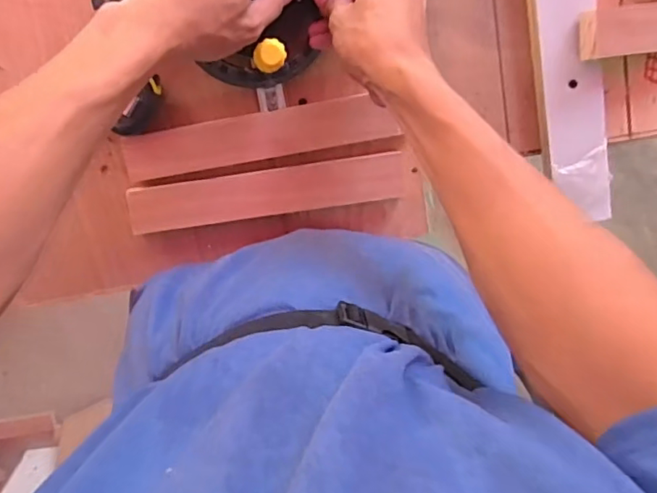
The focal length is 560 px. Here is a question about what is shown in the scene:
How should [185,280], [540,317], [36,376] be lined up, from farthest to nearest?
[36,376], [185,280], [540,317]

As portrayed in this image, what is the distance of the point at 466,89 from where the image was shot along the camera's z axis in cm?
53.5

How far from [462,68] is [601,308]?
0.30 meters

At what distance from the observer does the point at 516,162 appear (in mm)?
347

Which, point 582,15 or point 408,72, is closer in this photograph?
point 408,72

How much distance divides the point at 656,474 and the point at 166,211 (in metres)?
0.41

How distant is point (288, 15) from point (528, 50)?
0.744ft

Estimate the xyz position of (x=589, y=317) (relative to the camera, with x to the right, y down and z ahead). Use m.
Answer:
(0.131, 0.034, 0.305)

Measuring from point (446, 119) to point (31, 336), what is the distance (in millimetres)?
1389

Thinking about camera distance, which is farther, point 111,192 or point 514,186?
point 111,192

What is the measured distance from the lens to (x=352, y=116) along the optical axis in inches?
20.44

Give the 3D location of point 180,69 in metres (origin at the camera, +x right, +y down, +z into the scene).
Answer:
(-0.139, -0.167, 0.501)

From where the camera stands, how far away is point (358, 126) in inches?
20.54

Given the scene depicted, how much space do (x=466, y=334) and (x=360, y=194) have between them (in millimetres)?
173

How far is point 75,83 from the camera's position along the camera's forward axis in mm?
314

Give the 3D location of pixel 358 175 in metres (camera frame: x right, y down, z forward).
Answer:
(0.027, -0.070, 0.542)

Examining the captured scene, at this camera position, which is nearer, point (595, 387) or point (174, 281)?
point (595, 387)

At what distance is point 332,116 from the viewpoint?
1.701 ft

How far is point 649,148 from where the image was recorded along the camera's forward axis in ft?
4.72

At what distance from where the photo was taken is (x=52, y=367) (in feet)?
4.76

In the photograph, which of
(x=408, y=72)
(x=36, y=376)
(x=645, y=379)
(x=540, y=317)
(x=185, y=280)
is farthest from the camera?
(x=36, y=376)

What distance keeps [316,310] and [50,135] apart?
0.691 ft

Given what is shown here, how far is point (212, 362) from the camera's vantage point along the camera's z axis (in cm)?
33.8
